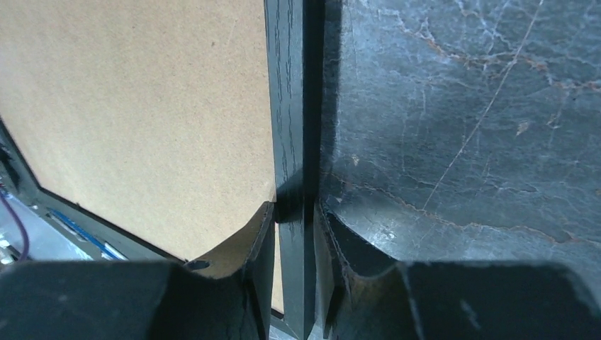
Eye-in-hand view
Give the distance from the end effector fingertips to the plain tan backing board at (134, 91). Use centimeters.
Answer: about 10.4 cm
